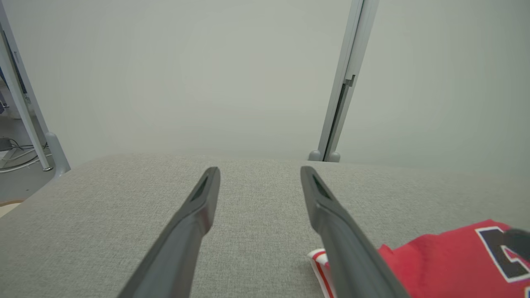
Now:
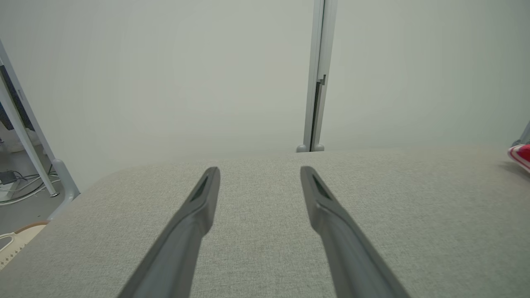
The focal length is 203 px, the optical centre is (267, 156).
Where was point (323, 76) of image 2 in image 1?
[351, 76]
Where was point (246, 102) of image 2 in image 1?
[261, 95]
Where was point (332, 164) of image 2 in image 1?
[358, 182]
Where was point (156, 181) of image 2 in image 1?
[143, 177]
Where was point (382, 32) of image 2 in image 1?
[427, 34]
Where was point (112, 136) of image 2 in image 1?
[110, 115]
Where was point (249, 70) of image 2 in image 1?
[269, 60]
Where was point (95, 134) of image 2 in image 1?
[93, 110]
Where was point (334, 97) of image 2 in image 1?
[360, 102]
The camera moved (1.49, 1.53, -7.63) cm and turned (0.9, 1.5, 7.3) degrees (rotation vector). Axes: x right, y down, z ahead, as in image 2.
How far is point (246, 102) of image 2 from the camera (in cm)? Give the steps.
Match in image 1: (261, 95)
Lens distortion: small
Without the rotation = (261, 95) rotated by (-0.9, -1.5, -7.3) degrees = (248, 100)
Disparity in x = 248 − 246 = 2 px, too small to triangulate
Estimated depth ≈ 73.2 cm
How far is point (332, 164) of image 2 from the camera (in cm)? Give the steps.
Match in image 1: (358, 182)
Lens distortion: small
Without the rotation = (358, 182) rotated by (-0.9, -1.5, -7.3) degrees = (355, 174)
Disparity in x = 355 − 332 = 23 px
Pixels from centre = 355 − 267 = 88 px
Depth = (focal length × move right − pixels from centre × move ahead) / disparity = (203 × 1.49 − 88 × (-7.63)) / 23 = (302.47 − (-671.44)) / 23 = 973.91 / 23 = 42.3 cm
